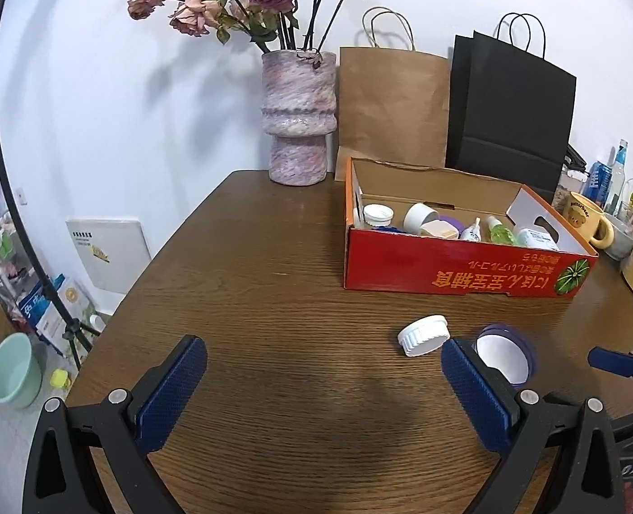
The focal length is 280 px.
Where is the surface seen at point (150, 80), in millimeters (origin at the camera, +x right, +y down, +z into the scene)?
(-386, -403, 457)

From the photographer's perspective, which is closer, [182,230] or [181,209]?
[182,230]

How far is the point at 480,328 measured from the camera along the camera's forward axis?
0.226 m

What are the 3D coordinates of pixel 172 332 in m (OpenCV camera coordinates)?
(-0.129, 0.067, 0.218)

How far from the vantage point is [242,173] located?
53.9cm

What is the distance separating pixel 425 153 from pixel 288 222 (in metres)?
0.282

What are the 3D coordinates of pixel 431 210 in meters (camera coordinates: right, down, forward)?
(0.142, -0.057, 0.321)

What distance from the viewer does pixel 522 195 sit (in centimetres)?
38.4

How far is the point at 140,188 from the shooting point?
0.625 metres

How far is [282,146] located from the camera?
44.5 centimetres

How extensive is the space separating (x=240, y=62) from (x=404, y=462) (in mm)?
641

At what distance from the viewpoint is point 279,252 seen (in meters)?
0.319

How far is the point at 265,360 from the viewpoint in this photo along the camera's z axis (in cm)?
20.4

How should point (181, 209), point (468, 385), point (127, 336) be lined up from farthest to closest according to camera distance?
point (181, 209) → point (127, 336) → point (468, 385)

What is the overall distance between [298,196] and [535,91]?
1.584 ft

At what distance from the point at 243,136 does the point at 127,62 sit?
15.17 inches

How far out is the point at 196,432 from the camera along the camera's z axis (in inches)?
5.89

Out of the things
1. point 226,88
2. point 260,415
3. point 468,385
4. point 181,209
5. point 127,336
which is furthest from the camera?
point 181,209

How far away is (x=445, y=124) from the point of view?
1.388ft

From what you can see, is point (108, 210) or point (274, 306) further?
point (108, 210)

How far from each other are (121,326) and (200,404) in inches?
4.84

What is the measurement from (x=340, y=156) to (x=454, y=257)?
334mm
